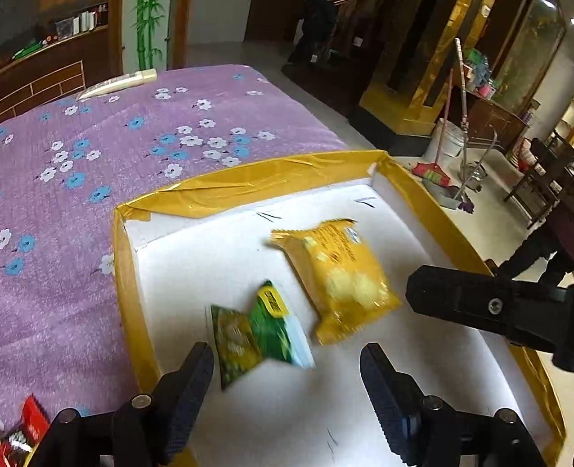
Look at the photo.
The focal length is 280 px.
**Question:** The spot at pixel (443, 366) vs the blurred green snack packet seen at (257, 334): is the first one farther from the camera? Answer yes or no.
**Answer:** Yes

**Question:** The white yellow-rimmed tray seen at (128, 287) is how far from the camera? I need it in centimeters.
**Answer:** 13.2

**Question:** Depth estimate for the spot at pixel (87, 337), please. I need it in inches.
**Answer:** 5.2

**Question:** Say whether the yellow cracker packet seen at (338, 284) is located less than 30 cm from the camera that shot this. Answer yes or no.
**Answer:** Yes

